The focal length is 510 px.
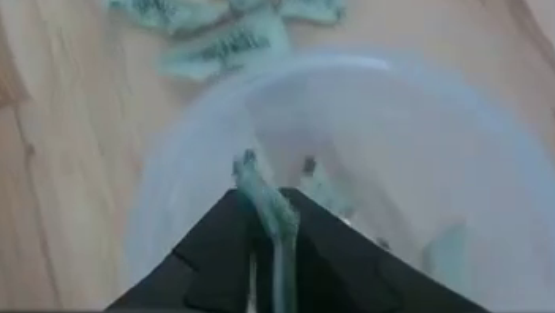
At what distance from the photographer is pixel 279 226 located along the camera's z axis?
0.10 metres

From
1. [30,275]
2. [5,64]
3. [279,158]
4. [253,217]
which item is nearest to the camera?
[253,217]

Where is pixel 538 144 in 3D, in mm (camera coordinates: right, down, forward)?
(103, -5, 217)

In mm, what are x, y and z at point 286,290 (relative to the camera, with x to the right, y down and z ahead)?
(1, 23, 92)

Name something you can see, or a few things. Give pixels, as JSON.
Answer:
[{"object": "clear plastic bin", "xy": [340, 67]}]

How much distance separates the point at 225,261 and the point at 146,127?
154 millimetres

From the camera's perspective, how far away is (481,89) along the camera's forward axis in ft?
0.73

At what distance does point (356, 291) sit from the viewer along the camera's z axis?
67mm

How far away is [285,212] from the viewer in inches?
3.76

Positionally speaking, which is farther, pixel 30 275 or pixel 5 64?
pixel 5 64

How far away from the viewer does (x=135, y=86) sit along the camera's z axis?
22.0cm

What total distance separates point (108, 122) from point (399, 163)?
0.12 m

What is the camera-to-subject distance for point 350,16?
228 mm

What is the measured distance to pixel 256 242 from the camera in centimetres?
9.1

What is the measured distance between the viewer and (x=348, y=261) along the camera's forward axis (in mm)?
75

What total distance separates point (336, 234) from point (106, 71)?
0.554 ft

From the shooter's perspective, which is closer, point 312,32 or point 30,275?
point 30,275

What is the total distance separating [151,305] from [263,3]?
182 mm
